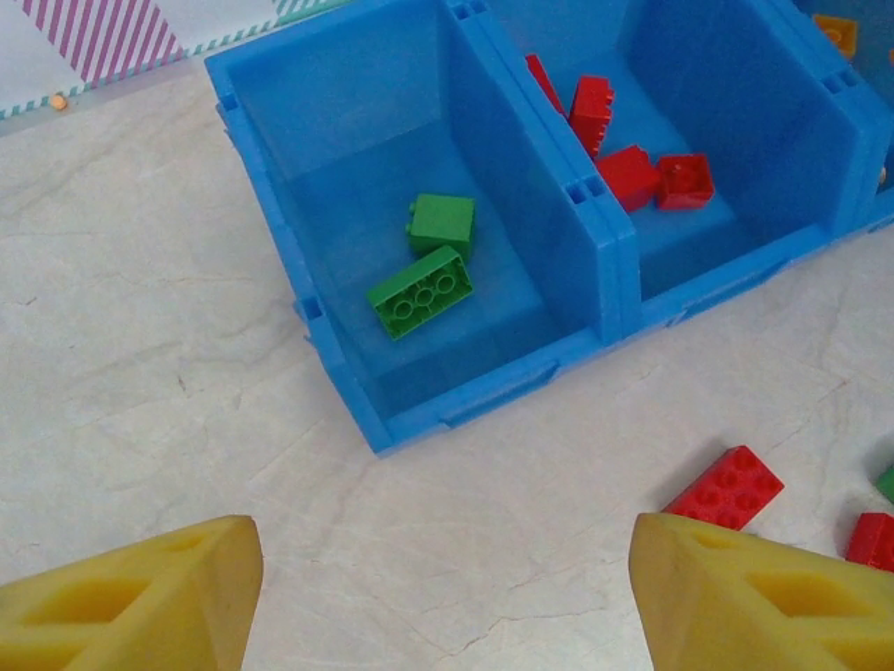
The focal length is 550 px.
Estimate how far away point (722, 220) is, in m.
0.384
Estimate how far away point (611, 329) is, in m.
0.300
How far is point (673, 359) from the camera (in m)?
0.359
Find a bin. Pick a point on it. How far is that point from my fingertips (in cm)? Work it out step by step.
Where the fingertips would meet: at (443, 545), depth ~ 9.3 cm
Bin: at (475, 394), depth ~ 30.1 cm
Ahead = object depth - fingertip depth = 30.1 - 9.3 = 20.8 cm
Right of the fingertips ~ 1.9 cm
Down from the fingertips ~ -0.4 cm
Total distance = sqrt(ahead**2 + right**2 + down**2) = sqrt(20.8**2 + 1.9**2 + (-0.4)**2) = 20.9 cm
